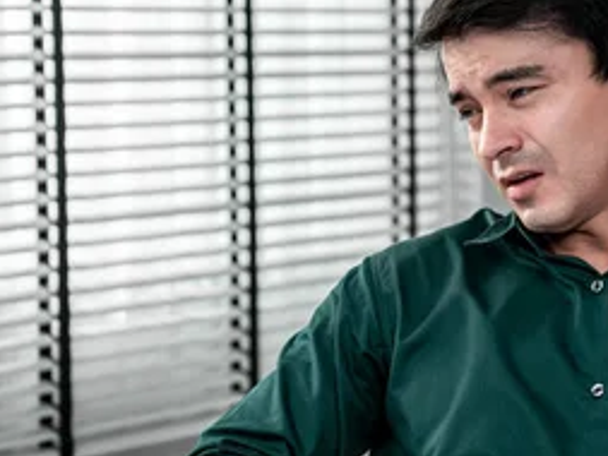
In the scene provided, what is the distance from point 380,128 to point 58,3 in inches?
42.4

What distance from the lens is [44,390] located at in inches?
139

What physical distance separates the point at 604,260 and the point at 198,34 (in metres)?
1.65

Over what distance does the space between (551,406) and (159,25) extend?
1762 millimetres

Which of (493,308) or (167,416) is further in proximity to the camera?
(167,416)

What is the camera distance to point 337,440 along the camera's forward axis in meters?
2.37

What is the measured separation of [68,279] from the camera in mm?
3564

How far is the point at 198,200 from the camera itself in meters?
3.87

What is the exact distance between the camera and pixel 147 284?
369 cm

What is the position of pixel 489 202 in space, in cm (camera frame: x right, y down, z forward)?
(44, -6, 465)

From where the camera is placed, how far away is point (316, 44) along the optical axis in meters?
4.21

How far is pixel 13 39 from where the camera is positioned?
11.5ft

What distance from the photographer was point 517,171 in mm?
2277

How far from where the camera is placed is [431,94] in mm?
4465

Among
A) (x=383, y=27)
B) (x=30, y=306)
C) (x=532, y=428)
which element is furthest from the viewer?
(x=383, y=27)

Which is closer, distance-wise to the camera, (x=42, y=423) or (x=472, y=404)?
(x=472, y=404)

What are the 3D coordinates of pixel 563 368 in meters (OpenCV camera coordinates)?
(0.30, 0.16, 2.27)

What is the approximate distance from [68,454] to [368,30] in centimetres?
124

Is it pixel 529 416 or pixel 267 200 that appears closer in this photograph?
pixel 529 416

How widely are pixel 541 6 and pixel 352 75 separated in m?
1.99

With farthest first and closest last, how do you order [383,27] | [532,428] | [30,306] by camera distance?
[383,27] > [30,306] > [532,428]

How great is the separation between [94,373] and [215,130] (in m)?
0.60

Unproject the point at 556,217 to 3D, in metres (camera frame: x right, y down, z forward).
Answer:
(0.29, -0.01, 2.27)
